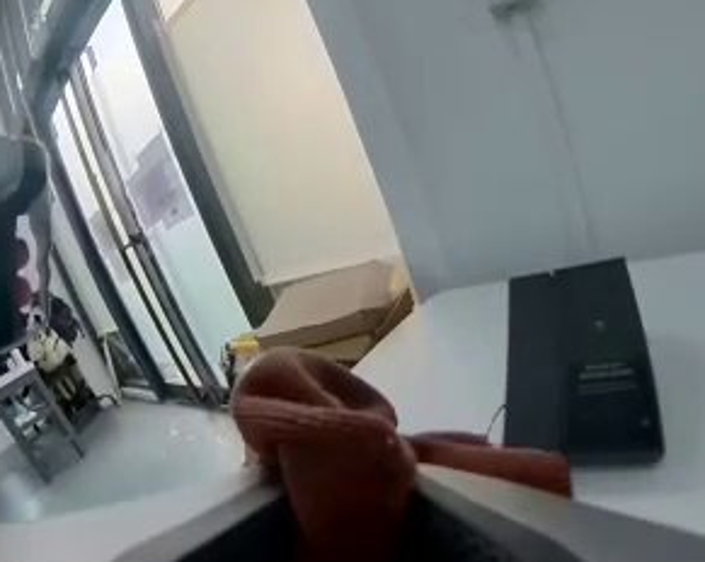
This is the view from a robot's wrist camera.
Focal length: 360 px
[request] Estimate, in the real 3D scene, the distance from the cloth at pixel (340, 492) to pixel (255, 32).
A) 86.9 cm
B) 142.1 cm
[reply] B
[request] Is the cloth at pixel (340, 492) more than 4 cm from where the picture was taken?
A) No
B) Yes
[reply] B
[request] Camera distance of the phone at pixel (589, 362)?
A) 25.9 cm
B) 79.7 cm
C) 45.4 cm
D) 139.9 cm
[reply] A
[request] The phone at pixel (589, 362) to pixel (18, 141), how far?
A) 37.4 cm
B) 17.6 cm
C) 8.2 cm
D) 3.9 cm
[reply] A
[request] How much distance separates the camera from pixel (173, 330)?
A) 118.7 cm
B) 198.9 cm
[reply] B
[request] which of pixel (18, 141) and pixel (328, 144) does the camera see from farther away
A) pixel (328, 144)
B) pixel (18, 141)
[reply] A
